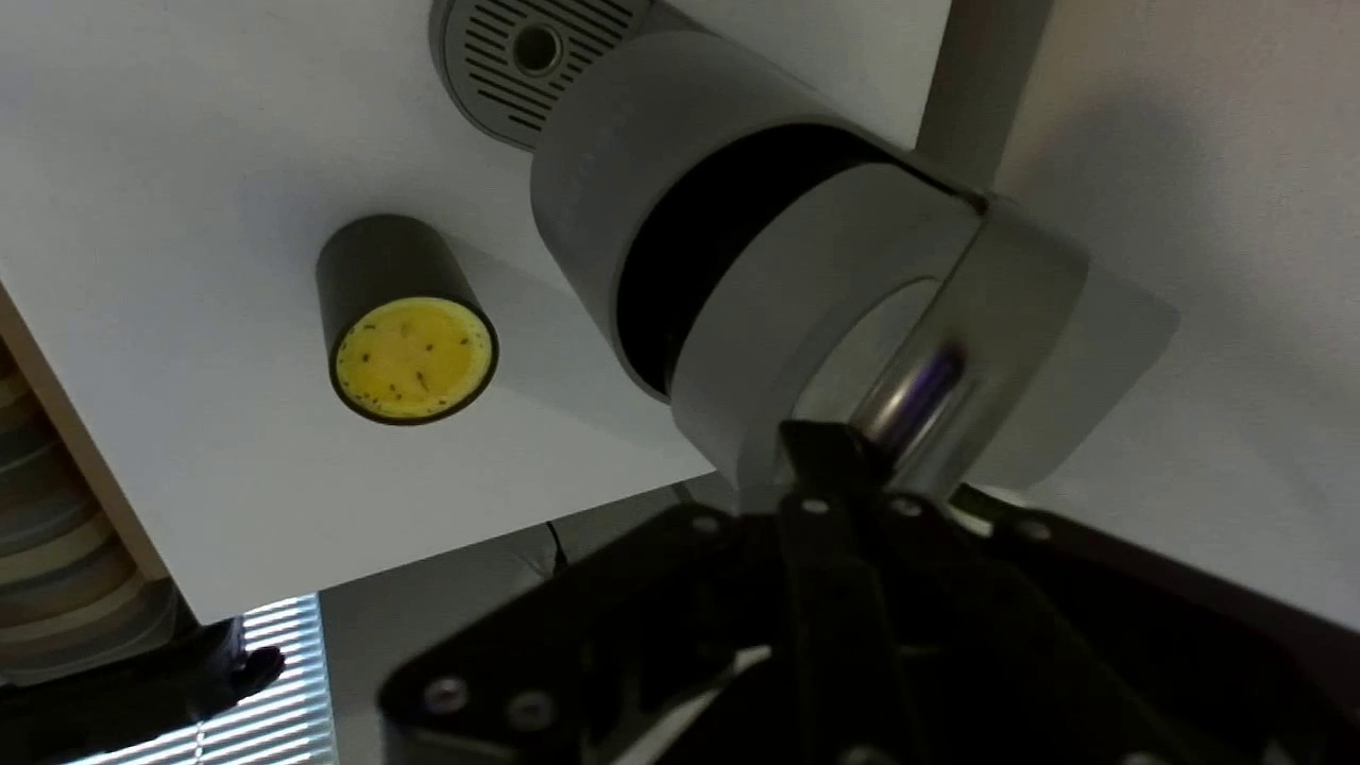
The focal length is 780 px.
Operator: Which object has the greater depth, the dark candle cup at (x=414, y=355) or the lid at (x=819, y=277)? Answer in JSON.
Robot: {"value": "dark candle cup"}
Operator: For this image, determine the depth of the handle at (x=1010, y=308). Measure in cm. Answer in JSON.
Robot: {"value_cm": 19.1}
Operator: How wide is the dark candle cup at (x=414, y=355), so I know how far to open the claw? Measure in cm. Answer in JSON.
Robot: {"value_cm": 8.4}
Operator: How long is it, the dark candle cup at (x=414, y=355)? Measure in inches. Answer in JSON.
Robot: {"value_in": 5.1}
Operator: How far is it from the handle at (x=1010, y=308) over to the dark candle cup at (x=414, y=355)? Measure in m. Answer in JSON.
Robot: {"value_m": 0.340}
